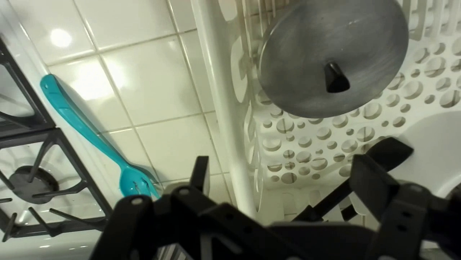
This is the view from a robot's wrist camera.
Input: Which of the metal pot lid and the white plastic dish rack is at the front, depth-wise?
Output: the metal pot lid
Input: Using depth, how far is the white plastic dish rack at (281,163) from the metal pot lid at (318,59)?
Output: 0.186 metres
